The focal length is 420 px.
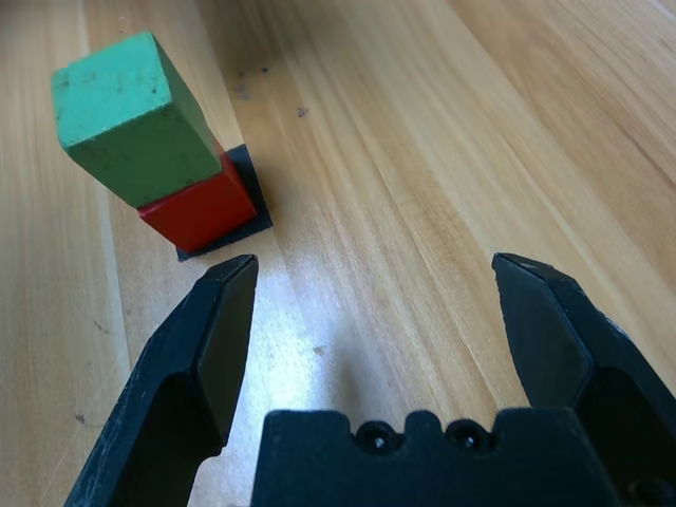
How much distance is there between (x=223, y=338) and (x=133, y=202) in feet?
0.307

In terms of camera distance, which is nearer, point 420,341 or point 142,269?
point 420,341

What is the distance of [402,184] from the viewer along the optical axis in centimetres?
19.8

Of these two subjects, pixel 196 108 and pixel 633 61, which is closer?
pixel 196 108

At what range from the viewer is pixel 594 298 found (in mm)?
162

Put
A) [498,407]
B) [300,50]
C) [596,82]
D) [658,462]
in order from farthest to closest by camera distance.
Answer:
[300,50] > [596,82] > [498,407] > [658,462]

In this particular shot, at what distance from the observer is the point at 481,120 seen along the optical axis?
0.672 feet

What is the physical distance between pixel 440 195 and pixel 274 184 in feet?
0.269

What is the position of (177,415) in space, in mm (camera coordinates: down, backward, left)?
(32, -81, 30)

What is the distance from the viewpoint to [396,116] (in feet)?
0.706

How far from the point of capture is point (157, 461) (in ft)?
0.241

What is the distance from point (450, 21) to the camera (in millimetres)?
236

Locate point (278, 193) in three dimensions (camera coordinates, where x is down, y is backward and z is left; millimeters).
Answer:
(-29, -208, 26)

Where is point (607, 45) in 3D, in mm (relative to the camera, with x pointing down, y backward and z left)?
(-106, -210, -142)

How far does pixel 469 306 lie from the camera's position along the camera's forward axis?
0.554 ft

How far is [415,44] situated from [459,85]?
39 millimetres

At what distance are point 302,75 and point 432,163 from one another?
9.6cm

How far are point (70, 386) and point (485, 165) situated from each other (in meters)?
0.214

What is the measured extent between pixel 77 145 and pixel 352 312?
117 mm

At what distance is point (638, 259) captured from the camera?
0.165m

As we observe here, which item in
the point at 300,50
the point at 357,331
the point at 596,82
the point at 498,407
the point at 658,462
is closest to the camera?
the point at 658,462

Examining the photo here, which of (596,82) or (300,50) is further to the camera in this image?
(300,50)

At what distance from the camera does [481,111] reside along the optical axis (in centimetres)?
20.7
